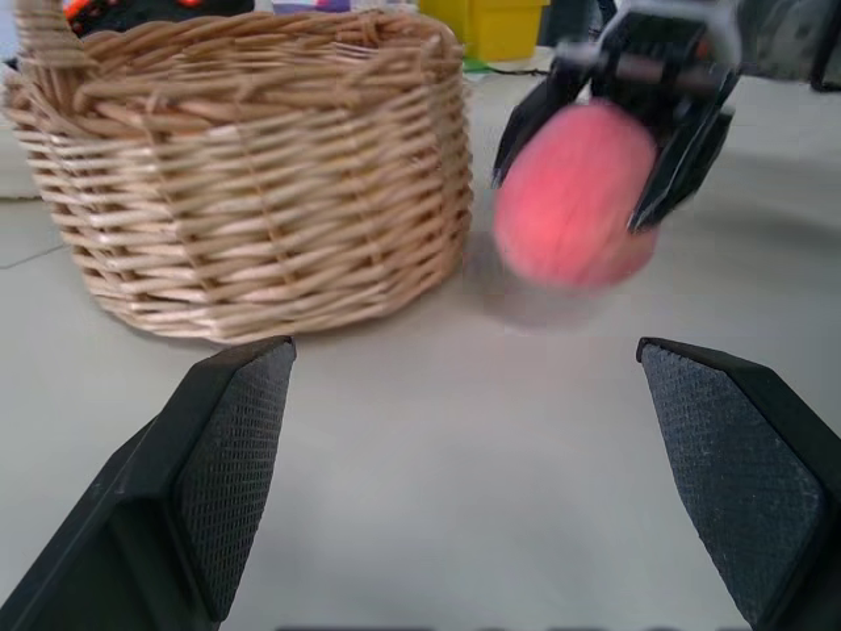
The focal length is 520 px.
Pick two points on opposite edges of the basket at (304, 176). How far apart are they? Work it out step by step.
Physical size ≈ 17.6 cm
Opposite edges: (32, 169), (471, 181)
Size in pixels = √((471 - 32)² + (181 - 169)²) = 439 px
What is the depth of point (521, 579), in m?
0.14
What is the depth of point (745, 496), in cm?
7.1
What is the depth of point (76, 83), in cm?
16.8
